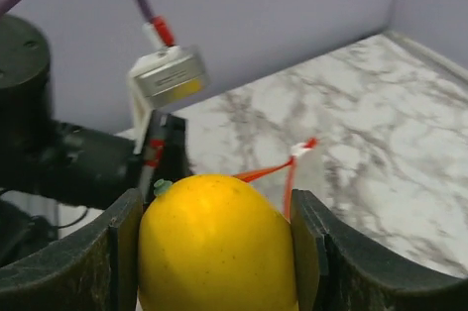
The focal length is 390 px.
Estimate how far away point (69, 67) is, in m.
0.67
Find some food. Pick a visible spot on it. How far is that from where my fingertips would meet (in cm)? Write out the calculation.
Where the fingertips would meet: pixel (220, 196), depth ≈ 14.9 cm
Food: pixel (218, 294), depth ≈ 11.1 cm
Ahead = object depth - fingertip depth = 11.1 - 14.9 = -3.8 cm
Right of the fingertips ≈ 0.1 cm
Down from the fingertips ≈ 2.4 cm
Straight-line distance = sqrt(ahead^2 + right^2 + down^2) = sqrt((-3.8)^2 + 0.1^2 + 2.4^2) = 4.5 cm
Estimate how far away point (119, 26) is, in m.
0.66
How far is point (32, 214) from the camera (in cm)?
62.0
